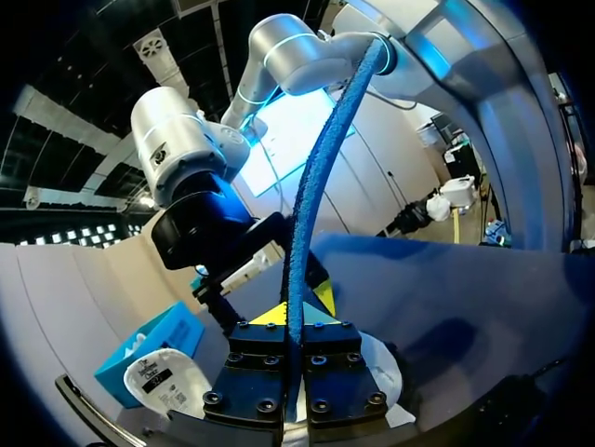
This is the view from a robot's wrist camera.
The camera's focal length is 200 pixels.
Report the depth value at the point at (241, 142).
Roughly 12.2 inches
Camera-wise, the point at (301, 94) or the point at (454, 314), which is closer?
The point at (454, 314)
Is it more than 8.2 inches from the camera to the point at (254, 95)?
Yes
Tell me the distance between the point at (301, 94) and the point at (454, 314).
Roughly 16.6 inches
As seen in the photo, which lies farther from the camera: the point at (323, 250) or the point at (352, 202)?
The point at (352, 202)
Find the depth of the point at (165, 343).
Roughly 14.4 inches
